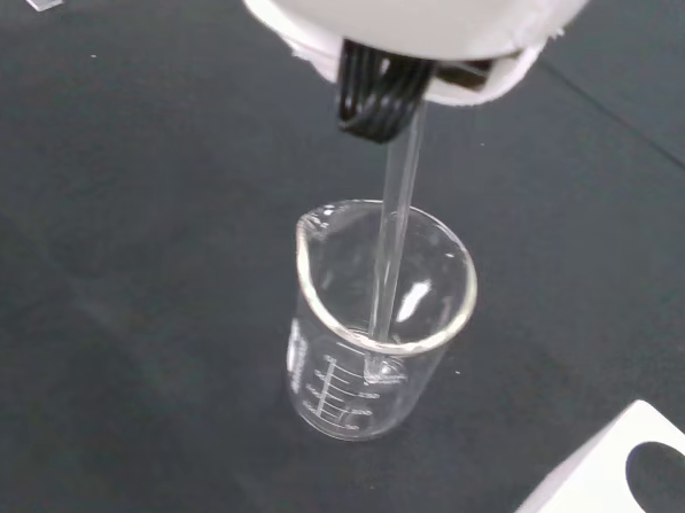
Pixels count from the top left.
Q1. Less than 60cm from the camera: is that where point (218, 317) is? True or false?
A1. true

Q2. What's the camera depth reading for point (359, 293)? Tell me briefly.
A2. Around 31.8cm.

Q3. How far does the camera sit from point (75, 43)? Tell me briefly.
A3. About 45.4cm from the camera.

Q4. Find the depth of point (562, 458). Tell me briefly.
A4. 33.3cm.

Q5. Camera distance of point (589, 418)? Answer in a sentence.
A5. Its depth is about 34.7cm.

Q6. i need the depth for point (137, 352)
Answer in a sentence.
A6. I'd estimate 33.4cm.

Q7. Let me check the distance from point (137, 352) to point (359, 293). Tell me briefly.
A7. Approximately 11.0cm.

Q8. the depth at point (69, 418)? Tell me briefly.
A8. Around 31.2cm.

